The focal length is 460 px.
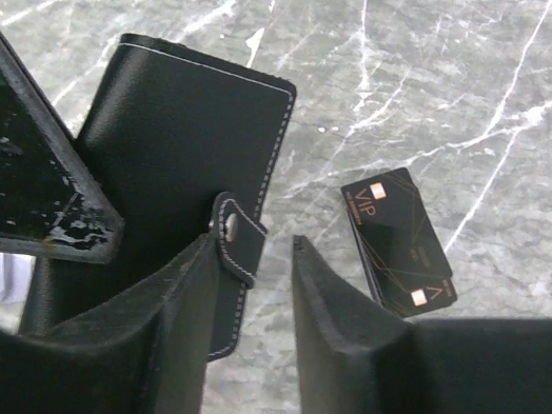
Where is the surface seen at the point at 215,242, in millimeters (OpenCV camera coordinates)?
(-18, 11, 136)

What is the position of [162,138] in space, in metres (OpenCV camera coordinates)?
(-0.031, -0.019, 0.123)

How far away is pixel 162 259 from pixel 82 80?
0.859 ft

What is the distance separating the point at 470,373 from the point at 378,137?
13.05 inches

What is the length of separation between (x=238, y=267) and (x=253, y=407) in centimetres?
18.5

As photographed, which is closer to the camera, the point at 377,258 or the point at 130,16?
the point at 377,258

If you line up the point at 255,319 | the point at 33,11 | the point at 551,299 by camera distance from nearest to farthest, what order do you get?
the point at 255,319
the point at 551,299
the point at 33,11

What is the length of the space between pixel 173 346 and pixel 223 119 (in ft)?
0.23

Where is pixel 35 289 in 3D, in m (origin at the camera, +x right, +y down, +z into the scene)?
(-0.065, 0.022, 0.123)

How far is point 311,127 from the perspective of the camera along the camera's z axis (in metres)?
0.35

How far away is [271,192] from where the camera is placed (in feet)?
1.09

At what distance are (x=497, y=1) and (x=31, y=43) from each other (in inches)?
15.41

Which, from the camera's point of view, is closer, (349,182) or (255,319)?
(255,319)

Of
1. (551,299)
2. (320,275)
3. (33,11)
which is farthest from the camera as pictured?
(33,11)

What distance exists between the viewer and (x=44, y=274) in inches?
4.79

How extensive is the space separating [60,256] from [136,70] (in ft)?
0.17

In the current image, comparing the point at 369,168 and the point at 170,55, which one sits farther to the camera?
the point at 369,168

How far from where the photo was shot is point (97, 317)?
0.265ft

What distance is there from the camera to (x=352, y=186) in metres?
0.33

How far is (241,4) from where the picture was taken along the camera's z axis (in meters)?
0.37

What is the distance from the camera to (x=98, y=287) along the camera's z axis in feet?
0.41

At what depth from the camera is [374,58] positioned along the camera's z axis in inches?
14.46

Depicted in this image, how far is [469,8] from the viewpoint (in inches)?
15.29
